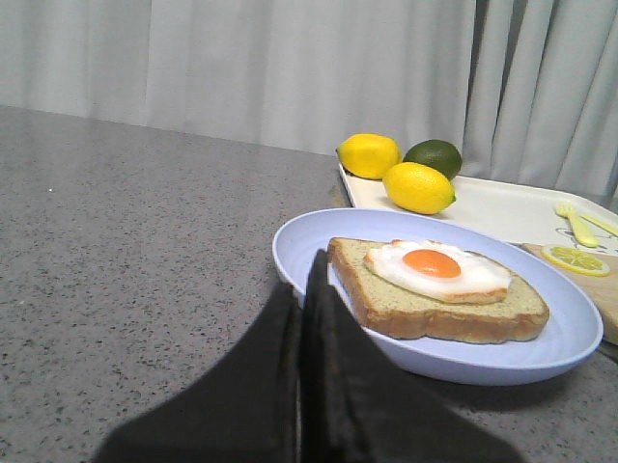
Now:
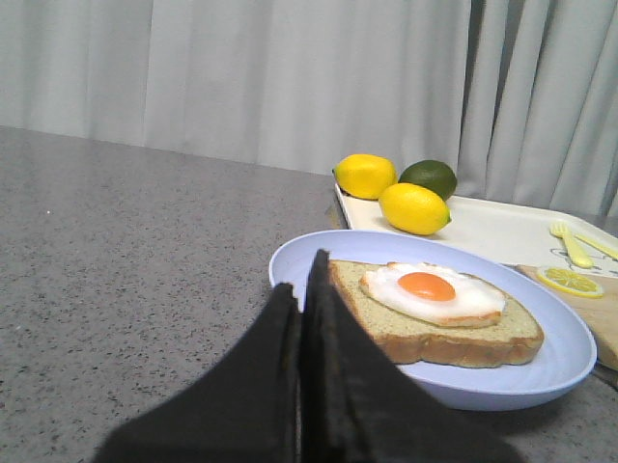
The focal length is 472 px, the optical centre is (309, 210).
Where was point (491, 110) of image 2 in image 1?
[497, 89]
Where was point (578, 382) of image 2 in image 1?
[584, 358]
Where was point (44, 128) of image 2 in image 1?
[45, 108]
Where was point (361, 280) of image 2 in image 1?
[366, 257]
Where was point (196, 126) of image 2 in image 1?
[198, 106]
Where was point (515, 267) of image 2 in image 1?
[520, 246]
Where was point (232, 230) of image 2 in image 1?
[235, 208]
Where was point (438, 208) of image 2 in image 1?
[443, 188]
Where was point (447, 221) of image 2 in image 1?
[452, 200]
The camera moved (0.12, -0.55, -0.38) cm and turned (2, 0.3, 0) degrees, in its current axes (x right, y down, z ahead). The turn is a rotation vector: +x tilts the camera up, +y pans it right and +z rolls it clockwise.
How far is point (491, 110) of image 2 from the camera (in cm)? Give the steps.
Match in image 1: (497, 89)
Lens distortion: small
Without the rotation = (497, 89) rotated by (-2, -0.3, 0) degrees = (493, 107)
Disparity in y = 107 - 110 = -3 px, too small to triangulate
Depth by eye ~ 77.9 cm
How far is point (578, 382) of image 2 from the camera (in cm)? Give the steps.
Match in image 1: (584, 358)
Lens distortion: small
Without the rotation = (584, 358) rotated by (-2, -0.3, 0) degrees = (584, 376)
Disparity in x = 584 - 578 = 6 px, too small to triangulate
Depth by eye ~ 26.2 cm
